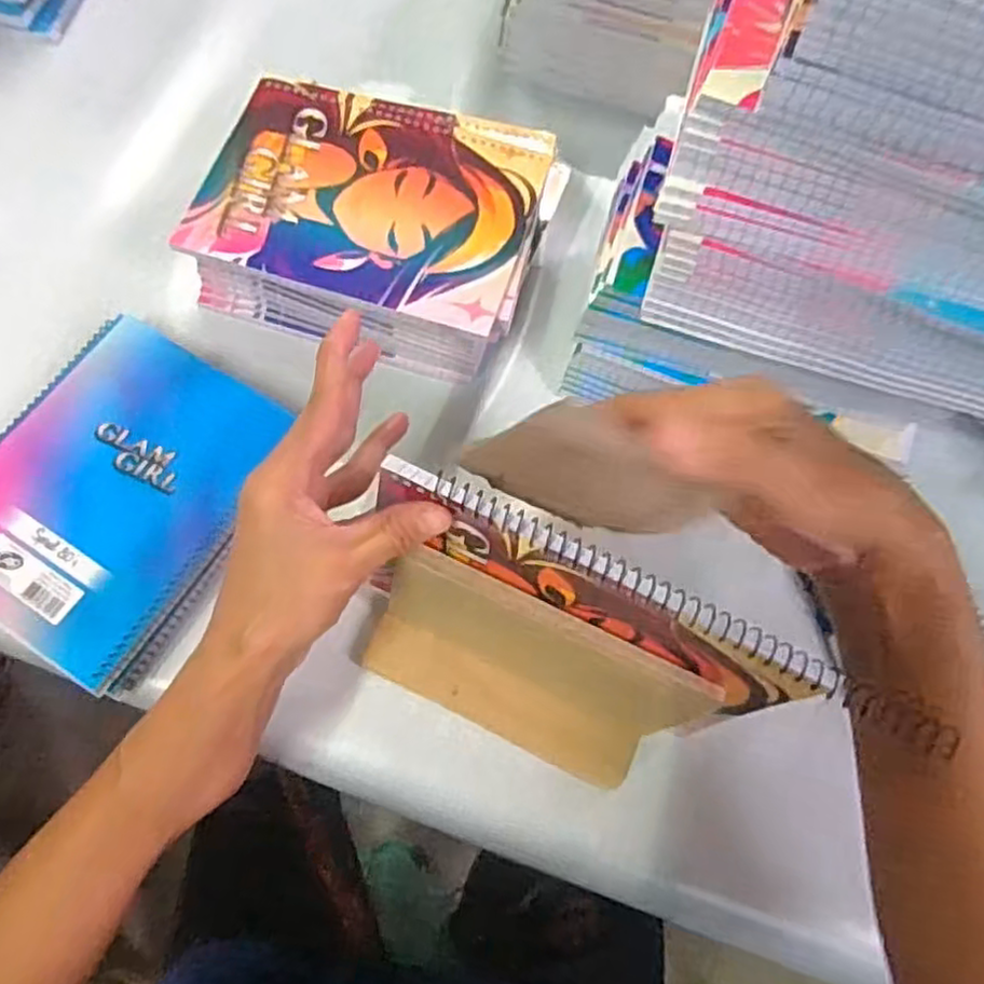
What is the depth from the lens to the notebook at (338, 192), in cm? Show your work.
Opposite edges: (207, 173), (531, 252)
Real size parallel to the image plane ≈ 20.6 cm
Size in the image = √((531 − 207)² + (252 − 173)²) = 333 px
Focal length ≈ 750 px
Depth = focal length × real size ÷ size in the image = 750 × 20.6 ÷ 333 = 46.4 cm
